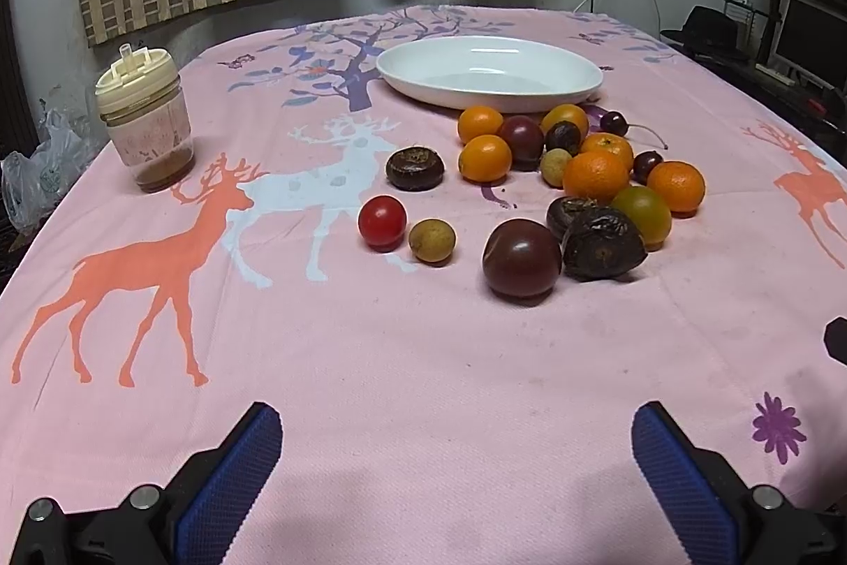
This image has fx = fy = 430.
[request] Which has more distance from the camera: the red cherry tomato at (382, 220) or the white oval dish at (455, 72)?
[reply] The white oval dish
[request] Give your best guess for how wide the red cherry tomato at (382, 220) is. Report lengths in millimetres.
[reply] 29mm
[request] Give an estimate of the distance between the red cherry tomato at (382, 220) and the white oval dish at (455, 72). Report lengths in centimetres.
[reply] 33cm
